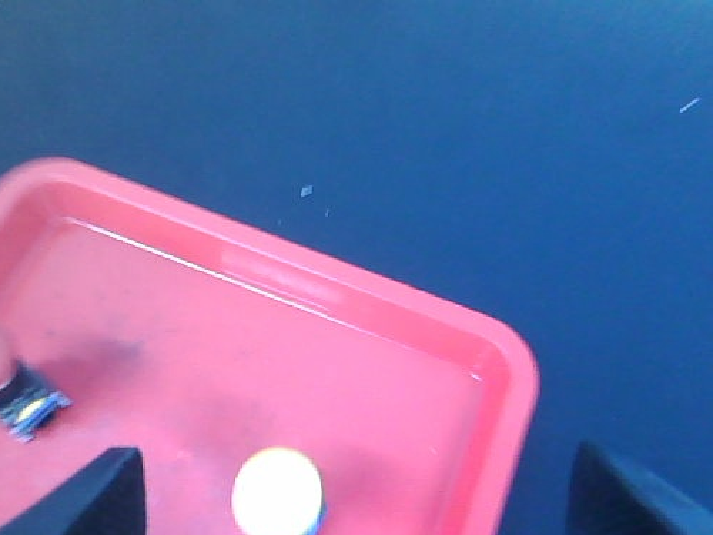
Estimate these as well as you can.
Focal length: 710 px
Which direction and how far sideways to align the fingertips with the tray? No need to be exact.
Left: 9 cm.
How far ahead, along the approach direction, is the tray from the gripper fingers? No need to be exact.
Roughly 29 cm.
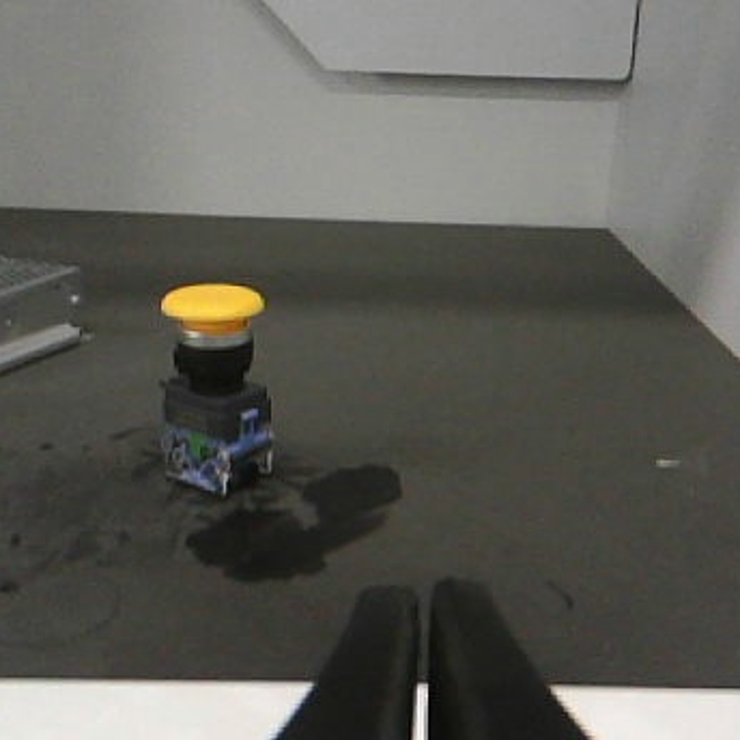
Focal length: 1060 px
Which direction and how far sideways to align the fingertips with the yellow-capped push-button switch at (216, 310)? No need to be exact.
Left: 8 cm.
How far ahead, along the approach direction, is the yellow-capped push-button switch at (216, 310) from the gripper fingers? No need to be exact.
Roughly 29 cm.
